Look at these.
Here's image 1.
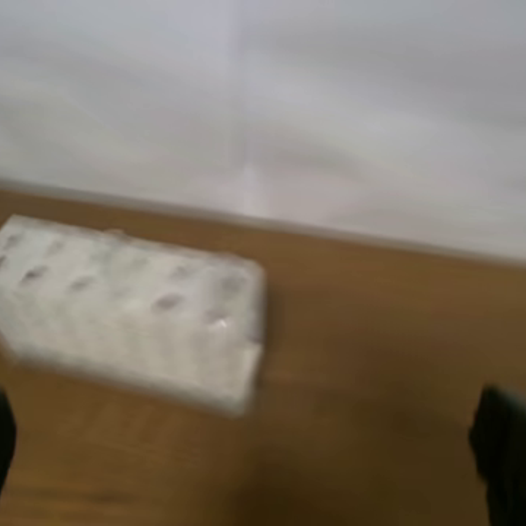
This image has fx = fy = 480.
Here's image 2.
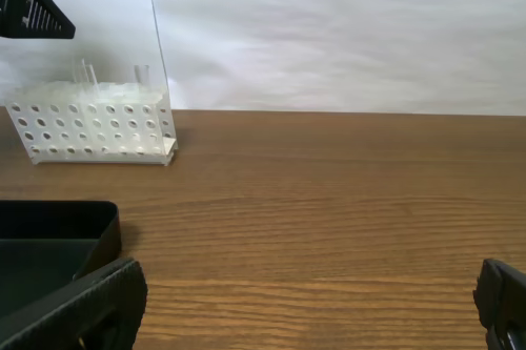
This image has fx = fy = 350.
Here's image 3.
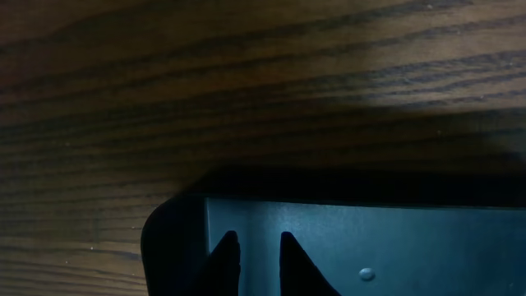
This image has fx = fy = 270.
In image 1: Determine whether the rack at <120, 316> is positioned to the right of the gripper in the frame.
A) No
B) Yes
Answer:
A)
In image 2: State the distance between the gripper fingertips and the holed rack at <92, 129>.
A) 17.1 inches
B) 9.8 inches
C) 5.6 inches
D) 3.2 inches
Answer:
A)
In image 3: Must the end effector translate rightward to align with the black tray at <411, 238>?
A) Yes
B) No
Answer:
A)
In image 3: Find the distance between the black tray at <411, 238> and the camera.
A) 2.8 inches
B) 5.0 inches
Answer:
B)
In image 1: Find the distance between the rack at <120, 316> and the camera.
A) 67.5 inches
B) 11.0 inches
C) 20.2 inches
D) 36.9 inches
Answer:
B)
